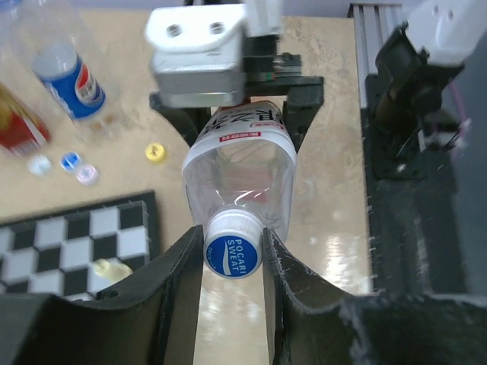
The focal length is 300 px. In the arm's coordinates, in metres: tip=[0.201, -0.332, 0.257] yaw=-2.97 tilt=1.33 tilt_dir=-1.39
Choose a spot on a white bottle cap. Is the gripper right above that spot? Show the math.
White bottle cap: pixel (232, 247)
Going straight down, the gripper lands at: (231, 233)
Offset right in the image ≈ 0.001 m
Offset up in the image ≈ -0.007 m
Image right, in the arm's axes = (cos(yaw), sin(yaw)) = (cos(-2.97), sin(-2.97)) = (-0.985, -0.171)
Image up, in the arm's axes = (-sin(yaw), cos(yaw)) = (0.171, -0.985)
Move = offset right × image right + offset up × image up = 0.001 × (-0.985, -0.171) + (-0.007) × (0.171, -0.985) = (-0.002, 0.007) m
New position = tip + move = (0.201, -0.332) + (-0.002, 0.007) = (0.199, -0.325) m
Distance to move = √((-0.002)² + 0.007²) = 0.007 m
Lined up (within 0.02 m)? 0.007 < 0.02, so yes
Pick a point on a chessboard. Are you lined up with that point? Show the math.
Chessboard: pixel (49, 251)
Going straight down, the gripper lands at: (231, 233)
Offset right in the image ≈ -0.253 m
Offset up in the image ≈ 0.054 m (as if seen from straight overhead; perspective puts the point's pixel below the landing spot)
Image right, in the arm's axes = (cos(yaw), sin(yaw)) = (cos(-2.97), sin(-2.97)) = (-0.985, -0.171)
Image up, in the arm's axes = (-sin(yaw), cos(yaw)) = (0.171, -0.985)
Move = offset right × image right + offset up × image up = -0.253 × (-0.985, -0.171) + 0.054 × (0.171, -0.985) = (0.258, -0.010) m
New position = tip + move = (0.201, -0.332) + (0.258, -0.010) = (0.459, -0.342) m
Distance to move = √(0.258² + (-0.010)²) = 0.258 m
Lined up (within 0.02 m)? 0.258 ≥ 0.02, so no
